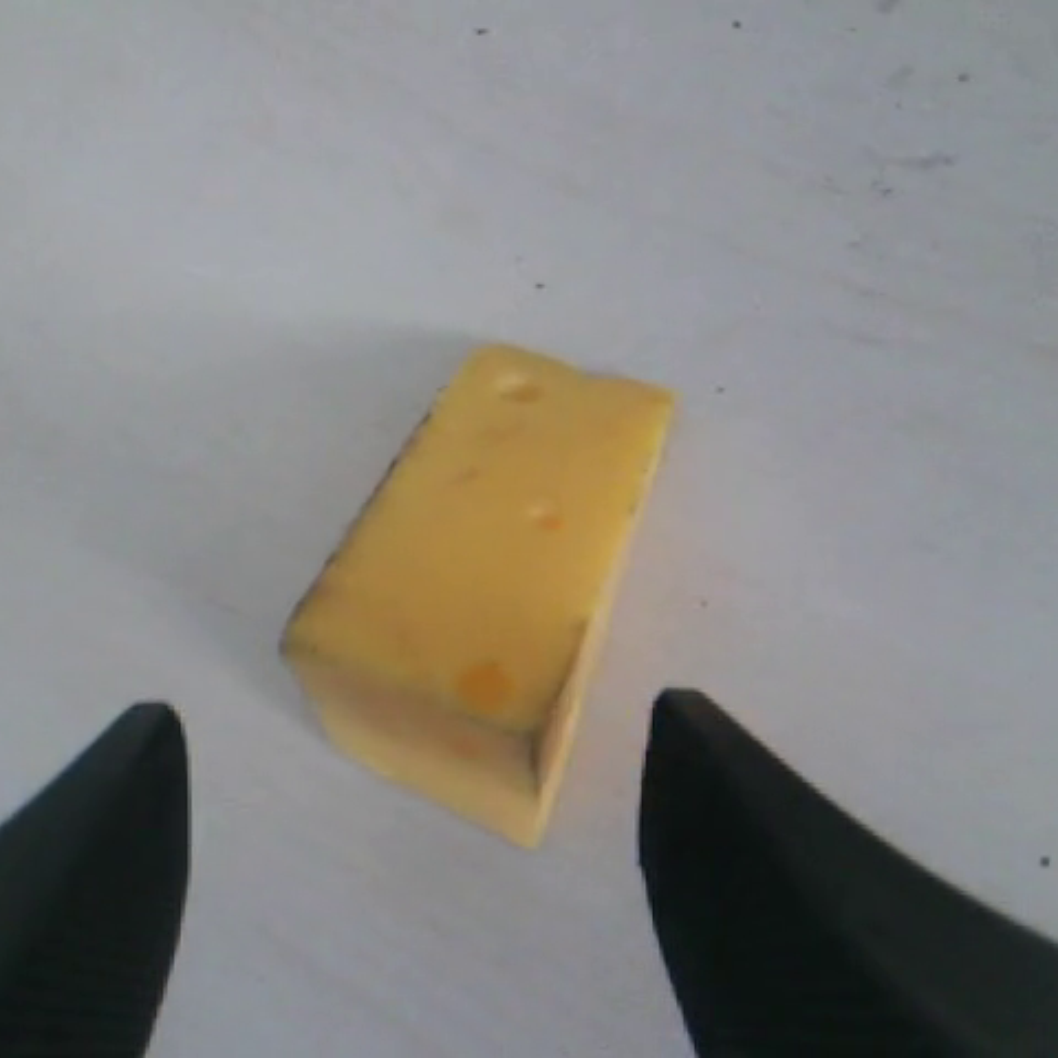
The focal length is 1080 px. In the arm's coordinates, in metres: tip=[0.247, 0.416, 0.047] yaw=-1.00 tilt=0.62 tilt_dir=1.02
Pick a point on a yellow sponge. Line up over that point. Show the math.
Yellow sponge: pixel (481, 585)
Where the gripper would land: (438, 767)
Gap right in the picture ≈ 0.007 m
Gap up in the picture ≈ 0.022 m
Picture right, in the arm's axes = (cos(yaw), sin(yaw)) = (cos(-1.00), sin(-1.00)) = (0.540, -0.841)
Picture up, in the arm's axes = (-sin(yaw), cos(yaw)) = (0.841, 0.540)
Move = gap right × picture right + gap up × picture up = 0.007 × (0.540, -0.841) + 0.022 × (0.841, 0.540) = (0.022, 0.006) m
Goal = tip + move = (0.247, 0.416) + (0.022, 0.006) = (0.269, 0.422) m
Length of the move = √(0.022² + 0.006²) = 0.023 m
Already lined up (within 0.02 m)? 0.023 ≥ 0.02, so no
